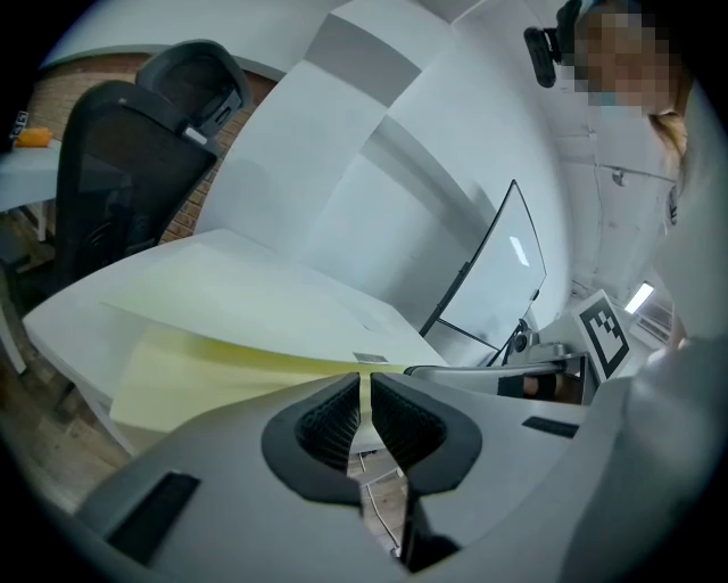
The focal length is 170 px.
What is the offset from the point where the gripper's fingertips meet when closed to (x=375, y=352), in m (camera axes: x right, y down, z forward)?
(0.015, 0.078, 0.239)

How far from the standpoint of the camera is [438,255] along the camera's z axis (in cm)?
104.3

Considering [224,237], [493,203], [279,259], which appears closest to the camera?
[224,237]

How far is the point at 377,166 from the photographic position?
2.398ft

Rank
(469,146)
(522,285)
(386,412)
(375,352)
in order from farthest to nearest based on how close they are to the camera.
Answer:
(522,285) > (469,146) > (375,352) > (386,412)

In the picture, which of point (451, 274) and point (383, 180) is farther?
point (451, 274)

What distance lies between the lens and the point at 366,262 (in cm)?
91.1

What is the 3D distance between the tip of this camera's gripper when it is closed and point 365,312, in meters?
0.432

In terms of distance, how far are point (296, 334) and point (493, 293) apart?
1121mm

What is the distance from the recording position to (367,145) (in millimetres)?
675

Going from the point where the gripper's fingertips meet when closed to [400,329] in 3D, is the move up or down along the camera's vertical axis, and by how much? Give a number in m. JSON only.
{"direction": "down", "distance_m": 0.083}

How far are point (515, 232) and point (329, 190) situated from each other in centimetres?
105.7

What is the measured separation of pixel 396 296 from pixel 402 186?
0.637m

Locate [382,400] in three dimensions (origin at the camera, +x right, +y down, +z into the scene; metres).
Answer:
(0.010, 0.064, 0.089)

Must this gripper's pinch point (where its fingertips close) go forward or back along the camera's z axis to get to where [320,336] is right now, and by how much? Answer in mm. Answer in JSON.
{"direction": "forward", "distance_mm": 184}

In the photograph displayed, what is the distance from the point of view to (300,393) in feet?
0.252

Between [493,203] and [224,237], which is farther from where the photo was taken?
[493,203]

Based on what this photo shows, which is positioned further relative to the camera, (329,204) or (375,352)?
(329,204)

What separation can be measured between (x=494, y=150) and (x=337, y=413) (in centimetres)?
137.7

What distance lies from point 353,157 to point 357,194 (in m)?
0.221

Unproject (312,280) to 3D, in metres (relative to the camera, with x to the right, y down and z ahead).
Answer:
(-0.171, -0.031, 0.545)

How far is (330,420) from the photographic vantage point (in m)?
0.069

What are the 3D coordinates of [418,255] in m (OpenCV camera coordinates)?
(0.320, -0.208, 0.998)

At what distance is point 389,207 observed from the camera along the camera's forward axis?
0.832 metres

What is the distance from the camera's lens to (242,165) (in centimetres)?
43.8

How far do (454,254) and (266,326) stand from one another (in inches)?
46.40

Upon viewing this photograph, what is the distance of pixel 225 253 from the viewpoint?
0.351 meters
